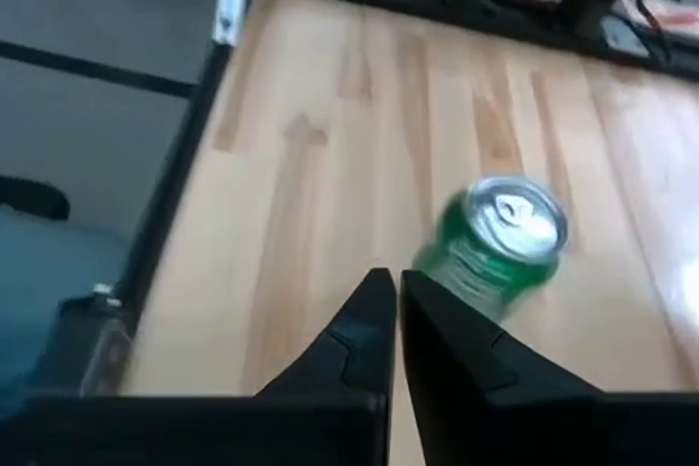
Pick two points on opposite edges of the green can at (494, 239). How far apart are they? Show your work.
Physical span ≈ 6.1 cm
Edge pixels: (446, 207), (550, 276)
Span in the image = sqrt((550 - 446)^2 + (276 - 207)^2) = 125 px
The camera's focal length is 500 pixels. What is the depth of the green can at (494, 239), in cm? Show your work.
Depth = focal length * physical span / span in the image = 500 * 6.1 / 125 = 24.4 cm
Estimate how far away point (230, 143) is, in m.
0.391
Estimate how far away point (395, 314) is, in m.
0.083
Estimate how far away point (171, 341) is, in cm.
29.6
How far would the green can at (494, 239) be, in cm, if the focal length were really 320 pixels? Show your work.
Depth = focal length * physical span / span in the image = 320 * 6.1 / 125 = 15.6 cm
